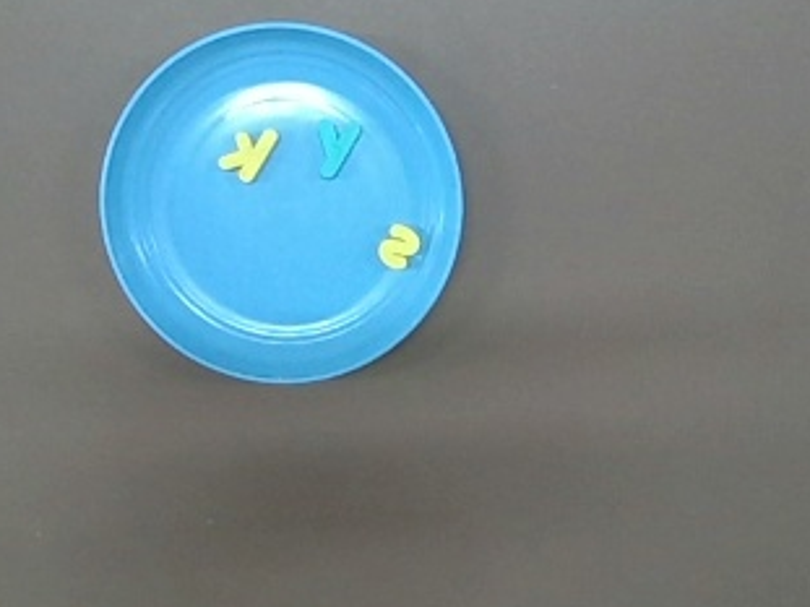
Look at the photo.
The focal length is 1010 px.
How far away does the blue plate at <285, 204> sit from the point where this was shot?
56.8cm
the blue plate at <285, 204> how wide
19.8cm
